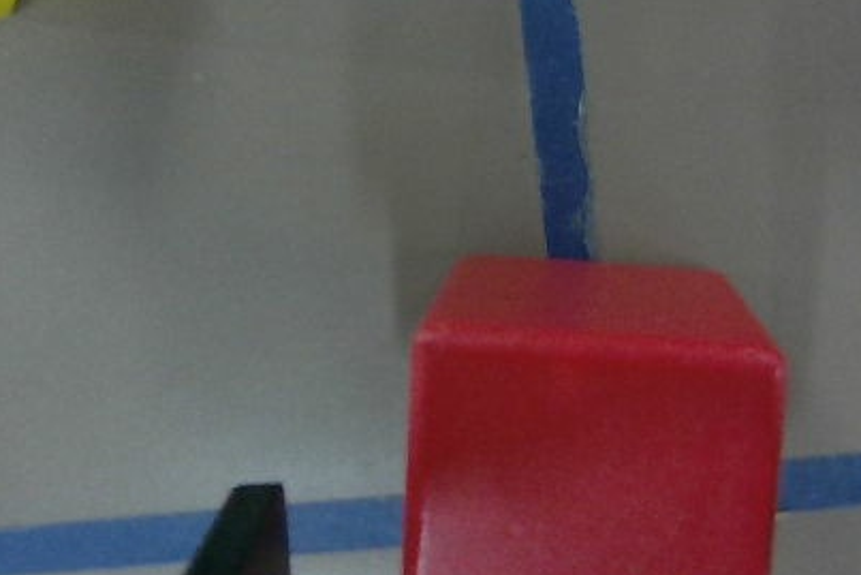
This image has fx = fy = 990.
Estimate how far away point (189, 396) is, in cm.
18.6
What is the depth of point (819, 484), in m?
0.179
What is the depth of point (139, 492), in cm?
18.9
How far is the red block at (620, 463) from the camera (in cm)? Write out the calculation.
True size ≈ 4.8 cm
Opposite edges: (411, 453), (776, 471)
Size in the image = √((776 − 411)² + (471 − 453)²) = 365 px
Distance from the camera = focal length × true size ÷ size in the image = 990 × 4.8 ÷ 365 = 13.0 cm
